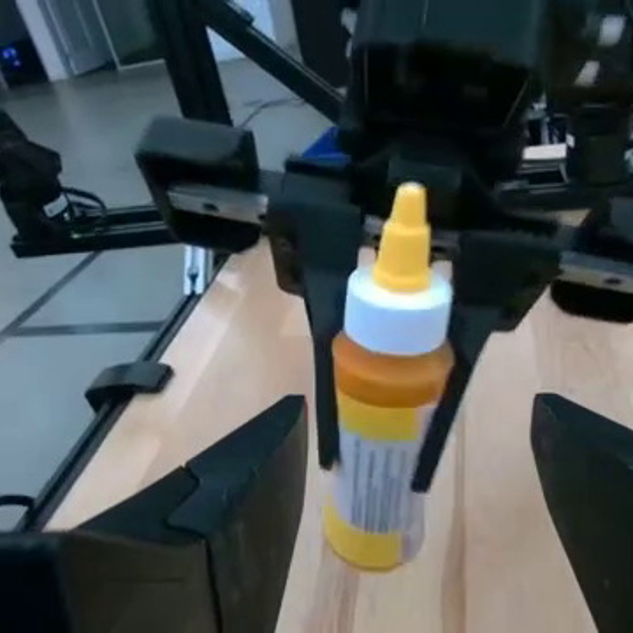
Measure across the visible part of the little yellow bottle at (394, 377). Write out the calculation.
Real size: about 3.1 cm
Opposite edges: (335, 374), (445, 380)
Apparent size = sqrt((445 - 335)^2 + (380 - 374)^2) = 110 px
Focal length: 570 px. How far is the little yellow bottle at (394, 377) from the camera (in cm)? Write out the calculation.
Depth = focal length * real size / apparent size = 570 * 3.1 / 110 = 16.1 cm
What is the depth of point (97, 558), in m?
0.039
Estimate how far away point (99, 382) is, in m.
0.411
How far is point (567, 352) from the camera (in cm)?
36.7
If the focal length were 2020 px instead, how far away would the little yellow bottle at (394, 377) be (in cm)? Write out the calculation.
Depth = focal length * real size / apparent size = 2020 * 3.1 / 110 = 56.9 cm
